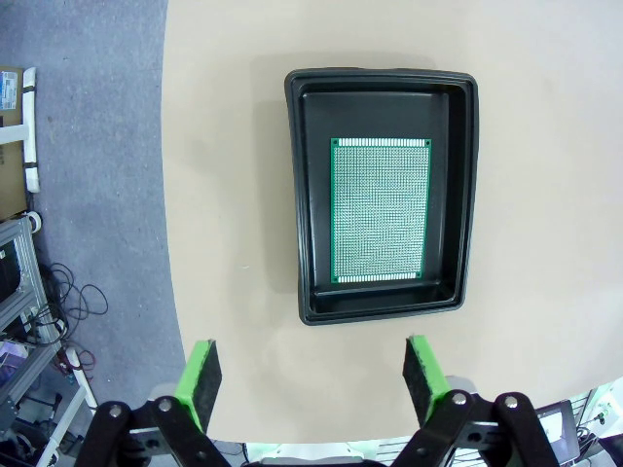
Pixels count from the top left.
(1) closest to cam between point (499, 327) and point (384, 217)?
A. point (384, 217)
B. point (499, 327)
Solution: A
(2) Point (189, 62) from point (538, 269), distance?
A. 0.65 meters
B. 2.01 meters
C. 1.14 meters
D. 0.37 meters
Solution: D
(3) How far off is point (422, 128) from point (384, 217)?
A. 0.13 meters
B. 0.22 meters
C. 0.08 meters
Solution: C
